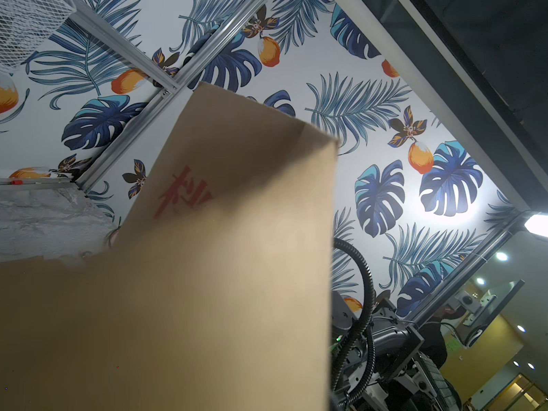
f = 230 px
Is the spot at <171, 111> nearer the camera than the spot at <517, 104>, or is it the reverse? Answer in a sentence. In this photo, of the spot at <171, 111> and the spot at <517, 104>, the one closer to the camera is the spot at <171, 111>.
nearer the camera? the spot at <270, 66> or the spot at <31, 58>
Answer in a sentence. From the camera's viewpoint, the closer of the spot at <270, 66> and the spot at <31, 58> is the spot at <31, 58>.
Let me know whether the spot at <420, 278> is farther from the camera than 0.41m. yes
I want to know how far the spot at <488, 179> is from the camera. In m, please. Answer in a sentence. The image puts the spot at <488, 179> at a depth of 0.684m.
